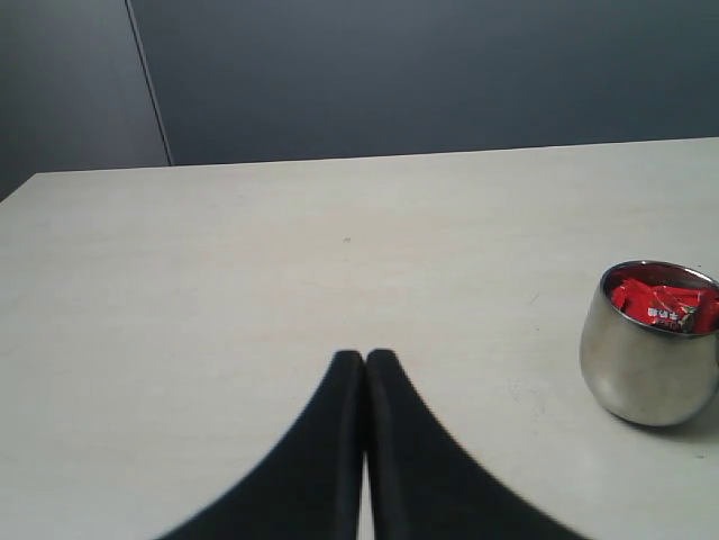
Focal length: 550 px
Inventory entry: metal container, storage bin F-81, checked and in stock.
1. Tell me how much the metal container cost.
Can't tell from the photo.
2. distance gripper fingertips→the cup at (651, 360)?
~9.9 inches.
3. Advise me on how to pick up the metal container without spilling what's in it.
Grip it firmly around its sides and keep it upright as you lift it.
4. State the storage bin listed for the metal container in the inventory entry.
The metal container is listed in storage bin F-81.
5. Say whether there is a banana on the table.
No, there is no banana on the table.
